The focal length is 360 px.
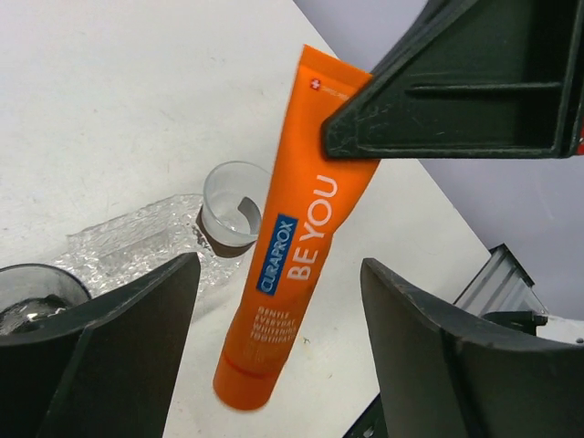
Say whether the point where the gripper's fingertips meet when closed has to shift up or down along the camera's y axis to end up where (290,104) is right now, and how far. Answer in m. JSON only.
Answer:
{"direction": "up", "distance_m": 0.058}

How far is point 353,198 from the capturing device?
0.439 ft

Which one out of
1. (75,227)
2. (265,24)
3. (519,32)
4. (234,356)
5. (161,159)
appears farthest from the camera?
(265,24)

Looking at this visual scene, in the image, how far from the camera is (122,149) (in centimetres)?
43.1

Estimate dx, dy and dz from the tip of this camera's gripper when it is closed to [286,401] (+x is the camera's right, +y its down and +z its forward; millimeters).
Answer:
(1, 176, 239)

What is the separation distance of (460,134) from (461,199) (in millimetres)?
634

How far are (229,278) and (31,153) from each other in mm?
252

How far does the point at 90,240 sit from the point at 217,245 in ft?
0.38

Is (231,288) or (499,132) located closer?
(499,132)

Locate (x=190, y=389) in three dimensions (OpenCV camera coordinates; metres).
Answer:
(-0.099, 0.164, 0.352)

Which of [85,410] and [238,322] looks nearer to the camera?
[85,410]

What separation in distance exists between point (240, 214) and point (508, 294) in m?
0.51

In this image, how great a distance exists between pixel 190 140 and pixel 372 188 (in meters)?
0.30

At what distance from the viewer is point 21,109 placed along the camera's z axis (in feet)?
1.30

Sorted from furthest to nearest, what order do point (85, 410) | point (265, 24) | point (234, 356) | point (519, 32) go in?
point (265, 24) → point (234, 356) → point (519, 32) → point (85, 410)

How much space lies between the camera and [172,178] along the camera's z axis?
0.44 m

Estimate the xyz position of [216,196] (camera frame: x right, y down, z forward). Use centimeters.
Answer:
(-7.8, -2.8, 38.3)

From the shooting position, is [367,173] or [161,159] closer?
[367,173]

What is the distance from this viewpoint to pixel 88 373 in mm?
73

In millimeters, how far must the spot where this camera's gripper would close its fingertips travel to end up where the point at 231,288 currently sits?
279

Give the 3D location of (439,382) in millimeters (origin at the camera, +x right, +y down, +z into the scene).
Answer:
(29, 31, 70)

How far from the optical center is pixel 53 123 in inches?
15.99

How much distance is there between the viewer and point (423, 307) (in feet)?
0.29

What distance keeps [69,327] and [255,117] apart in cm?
50.8

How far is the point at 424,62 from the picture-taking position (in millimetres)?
121

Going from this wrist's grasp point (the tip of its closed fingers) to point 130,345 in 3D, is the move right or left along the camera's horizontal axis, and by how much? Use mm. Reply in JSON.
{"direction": "left", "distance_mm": 35}

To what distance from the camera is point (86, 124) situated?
42.3 centimetres
